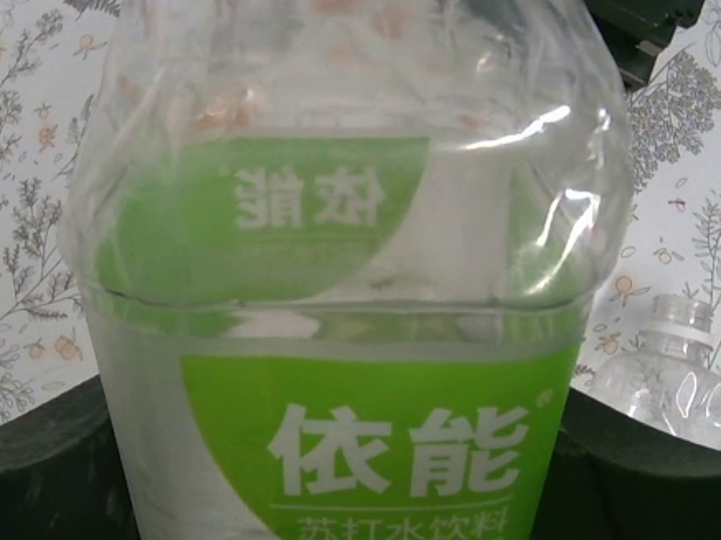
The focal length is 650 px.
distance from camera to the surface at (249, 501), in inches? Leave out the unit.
2.8
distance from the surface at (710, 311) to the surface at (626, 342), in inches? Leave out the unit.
1.7
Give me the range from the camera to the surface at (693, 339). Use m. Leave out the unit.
0.336
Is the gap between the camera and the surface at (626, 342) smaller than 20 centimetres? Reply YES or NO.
NO
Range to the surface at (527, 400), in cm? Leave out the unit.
6.9
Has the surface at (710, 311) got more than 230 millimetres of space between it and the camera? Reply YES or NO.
YES
